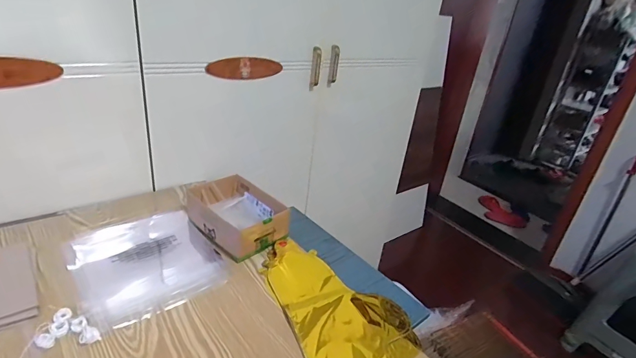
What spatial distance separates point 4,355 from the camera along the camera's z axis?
0.462 metres

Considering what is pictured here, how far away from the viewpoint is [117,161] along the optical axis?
0.784 meters

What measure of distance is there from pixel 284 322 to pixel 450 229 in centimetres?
213.3

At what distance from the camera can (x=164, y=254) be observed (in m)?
0.661

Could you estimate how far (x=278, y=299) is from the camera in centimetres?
60.1

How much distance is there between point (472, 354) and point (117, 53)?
3.415 ft

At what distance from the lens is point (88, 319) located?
0.520m

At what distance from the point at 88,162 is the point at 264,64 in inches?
17.44

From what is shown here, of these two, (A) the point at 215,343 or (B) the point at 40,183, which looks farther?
(B) the point at 40,183

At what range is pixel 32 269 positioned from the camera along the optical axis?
0.595m

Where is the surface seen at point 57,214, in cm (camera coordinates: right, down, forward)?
(-52.4, 7.2, 73.6)

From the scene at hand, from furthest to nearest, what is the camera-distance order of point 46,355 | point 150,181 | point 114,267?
point 150,181
point 114,267
point 46,355

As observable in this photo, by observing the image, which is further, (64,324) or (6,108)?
(6,108)

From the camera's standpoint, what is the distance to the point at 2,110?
632 millimetres

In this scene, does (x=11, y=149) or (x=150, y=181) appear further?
(x=150, y=181)

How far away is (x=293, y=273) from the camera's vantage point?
0.654 meters

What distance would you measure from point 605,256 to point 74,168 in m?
2.517

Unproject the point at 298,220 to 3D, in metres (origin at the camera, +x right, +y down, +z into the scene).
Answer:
(-0.047, 0.100, 0.879)

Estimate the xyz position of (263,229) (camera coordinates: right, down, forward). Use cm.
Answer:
(-10.1, 9.3, 68.0)

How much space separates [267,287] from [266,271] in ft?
0.122

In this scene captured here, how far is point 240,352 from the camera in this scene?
0.509 metres

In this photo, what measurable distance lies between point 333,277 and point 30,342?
44.6 centimetres

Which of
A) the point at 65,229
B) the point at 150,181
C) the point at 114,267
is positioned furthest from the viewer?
the point at 150,181
